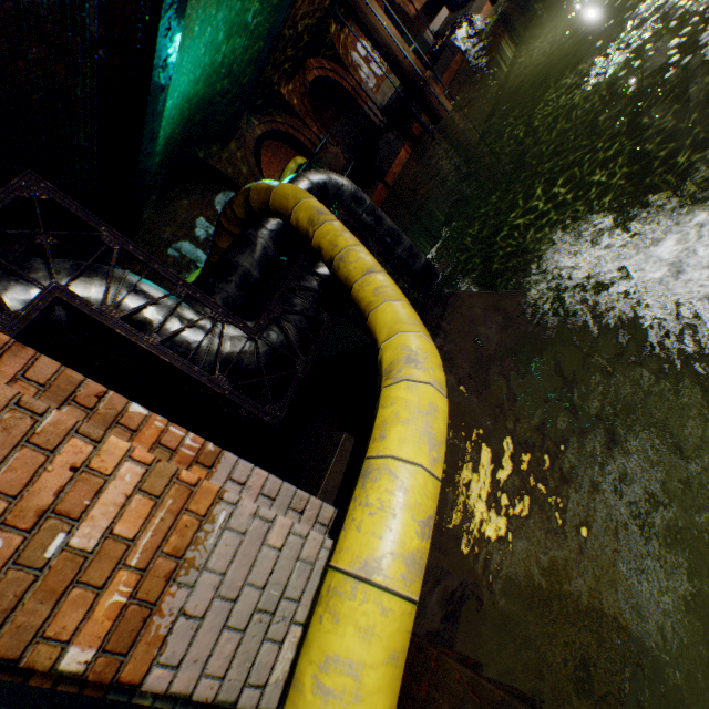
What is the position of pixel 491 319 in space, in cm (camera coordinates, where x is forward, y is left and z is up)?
(305, -118, 30)

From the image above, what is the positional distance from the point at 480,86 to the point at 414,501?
1064 inches

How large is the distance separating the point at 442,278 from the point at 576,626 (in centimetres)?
619

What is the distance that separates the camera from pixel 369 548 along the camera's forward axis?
144cm

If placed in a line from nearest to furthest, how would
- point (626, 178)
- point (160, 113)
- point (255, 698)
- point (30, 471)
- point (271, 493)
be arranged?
1. point (30, 471)
2. point (255, 698)
3. point (271, 493)
4. point (160, 113)
5. point (626, 178)

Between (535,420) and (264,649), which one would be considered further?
(535,420)

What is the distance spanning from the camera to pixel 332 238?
136 inches

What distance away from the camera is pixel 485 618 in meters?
1.85

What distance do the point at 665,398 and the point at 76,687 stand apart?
3116mm

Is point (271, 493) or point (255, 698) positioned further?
point (271, 493)

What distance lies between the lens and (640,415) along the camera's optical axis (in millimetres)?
2100

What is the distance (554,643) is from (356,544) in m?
1.06

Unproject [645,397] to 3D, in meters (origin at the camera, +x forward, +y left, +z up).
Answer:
(2.18, -1.78, -0.26)

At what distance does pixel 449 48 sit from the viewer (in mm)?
19859

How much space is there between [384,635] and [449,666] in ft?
0.91

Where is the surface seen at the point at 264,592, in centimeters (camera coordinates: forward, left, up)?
(148, 38, -99)

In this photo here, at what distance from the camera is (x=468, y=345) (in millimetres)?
2998

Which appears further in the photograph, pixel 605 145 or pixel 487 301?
pixel 605 145

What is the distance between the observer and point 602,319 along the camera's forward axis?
2420mm

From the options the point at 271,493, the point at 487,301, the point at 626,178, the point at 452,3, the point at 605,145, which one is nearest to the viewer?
the point at 271,493

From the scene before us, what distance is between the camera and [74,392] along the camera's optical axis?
1457mm

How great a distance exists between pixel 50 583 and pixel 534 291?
132 inches

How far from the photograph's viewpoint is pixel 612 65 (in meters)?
15.7
